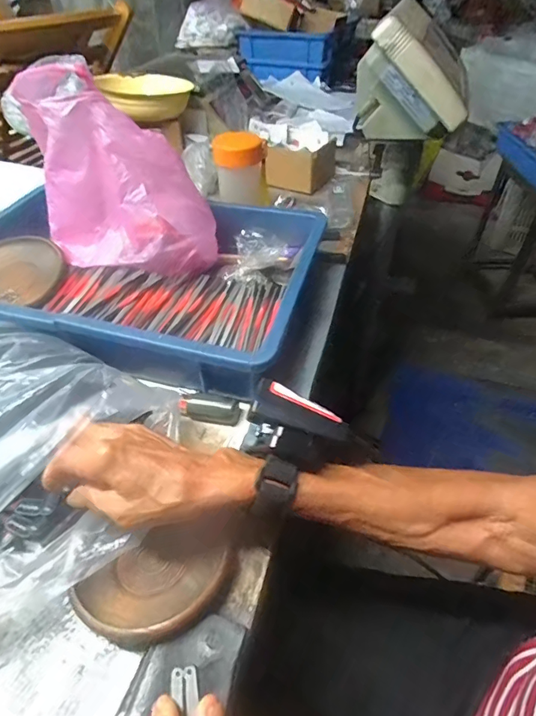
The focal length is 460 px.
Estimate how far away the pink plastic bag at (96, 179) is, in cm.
51.8
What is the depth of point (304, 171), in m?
0.808
